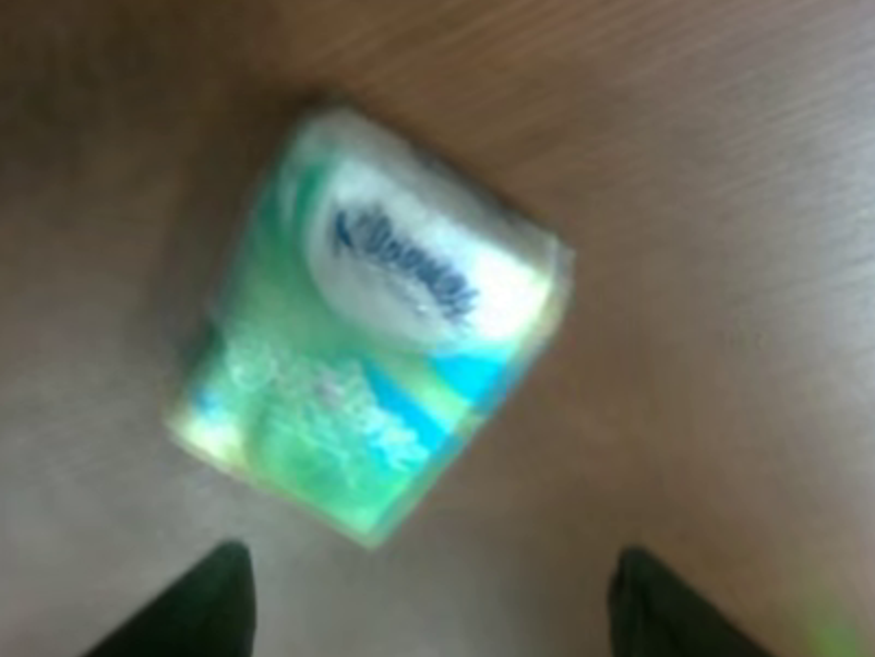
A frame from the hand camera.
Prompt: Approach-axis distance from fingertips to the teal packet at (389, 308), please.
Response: 5.1 cm.

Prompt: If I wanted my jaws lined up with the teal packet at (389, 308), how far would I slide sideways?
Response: 0.8 cm to the left.

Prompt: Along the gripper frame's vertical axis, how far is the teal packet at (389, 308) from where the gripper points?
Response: 1.7 cm up.

